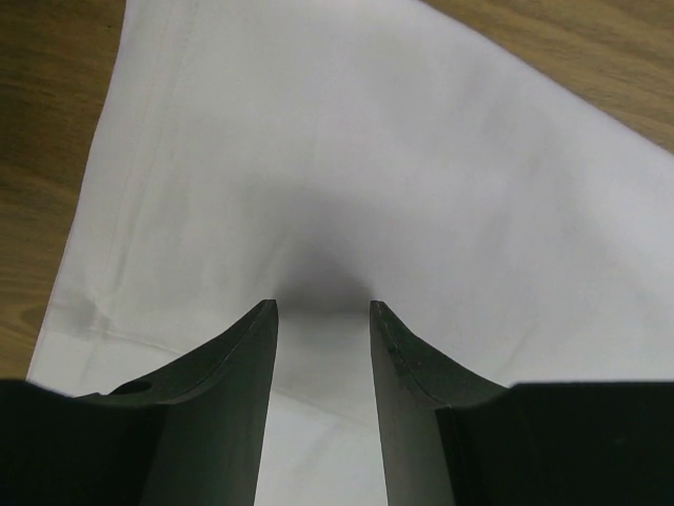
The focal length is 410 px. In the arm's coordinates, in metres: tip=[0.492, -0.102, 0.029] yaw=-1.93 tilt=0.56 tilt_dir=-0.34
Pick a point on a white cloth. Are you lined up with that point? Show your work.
White cloth: at (326, 157)
Where the gripper would land: (323, 299)
Gap right in the image ≈ 0.002 m
Gap up in the image ≈ 0.052 m
Image right, in the arm's axes = (cos(yaw), sin(yaw)) = (cos(-1.93), sin(-1.93)) = (-0.352, -0.936)
Image up, in the arm's axes = (-sin(yaw), cos(yaw)) = (0.936, -0.352)
Move = gap right · image right + gap up · image up = 0.002 · (-0.352, -0.936) + 0.052 · (0.936, -0.352) = (0.048, -0.020) m
Target = tip + move = (0.492, -0.102) + (0.048, -0.020) = (0.540, -0.122) m
Length of the move = √(0.048² + (-0.020)²) = 0.052 m
Lined up (within 0.02 m)? 0.052 ≥ 0.02, so no
